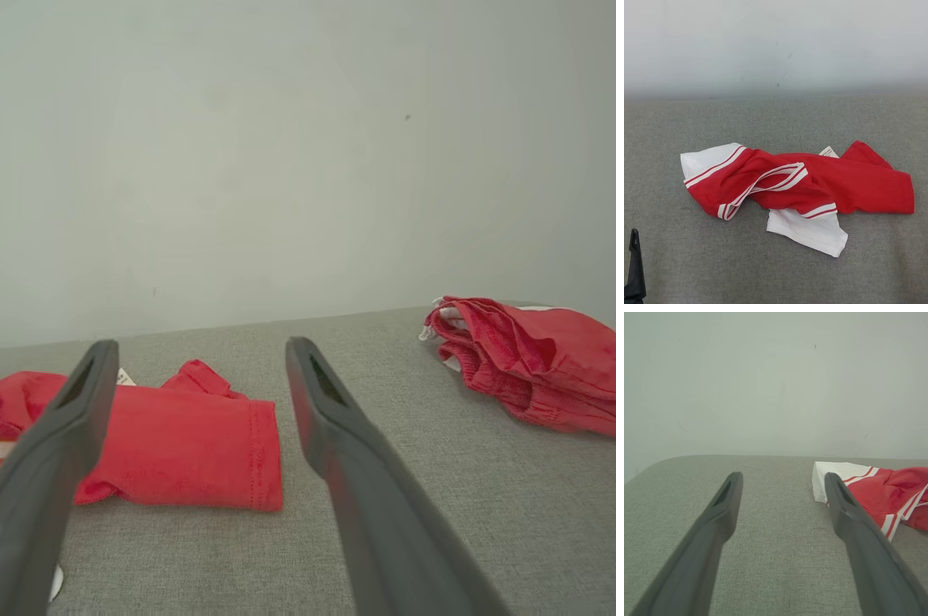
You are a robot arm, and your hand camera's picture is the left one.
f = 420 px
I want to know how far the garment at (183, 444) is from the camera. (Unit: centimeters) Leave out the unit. 24.8
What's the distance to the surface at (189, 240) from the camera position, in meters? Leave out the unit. 0.608
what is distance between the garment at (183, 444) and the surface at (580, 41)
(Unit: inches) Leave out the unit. 26.4
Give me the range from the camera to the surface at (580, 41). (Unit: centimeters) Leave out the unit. 58.2
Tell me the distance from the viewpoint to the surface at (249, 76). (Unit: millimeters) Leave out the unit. 540
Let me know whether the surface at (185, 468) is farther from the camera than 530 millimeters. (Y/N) N
